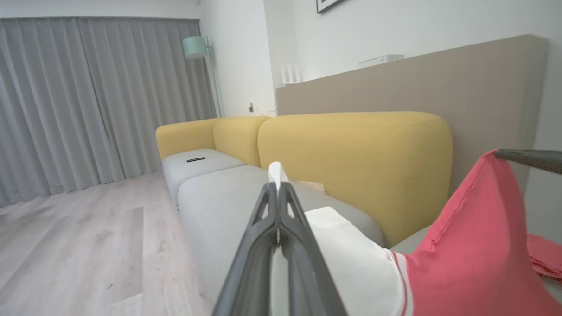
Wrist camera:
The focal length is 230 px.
### Does the gap between the lens and the yellow sofa backrest seen at (350, 160) exceed 1.5 m?
a: Yes
b: No
b: No

### Does the gap between the lens and the spot at pixel (37, 28) exceed 2 m?
a: Yes
b: No
a: Yes

### Does the gap between the lens and the small dark remote seen at (196, 159) exceed 4.3 m?
a: Yes
b: No
b: No

### Does the gap between the lens and the spot at pixel (380, 78) exceed 2 m?
a: Yes
b: No
b: No

### Does the gap between the lens and the spot at pixel (122, 93) exceed 2 m?
a: No
b: Yes
b: Yes

### Does the gap between the lens and the spot at pixel (392, 158) exceed 2 m?
a: Yes
b: No
b: No

### The spot at pixel (160, 231) farther than the spot at pixel (374, 94) by?
a: 0.2 m
b: 0.4 m
c: 0.3 m
d: 0.6 m
b: 0.4 m

### In this picture, how far from the camera is the spot at pixel (206, 99)?
a: 1.5 m
b: 1.0 m
c: 2.3 m
d: 3.6 m
d: 3.6 m

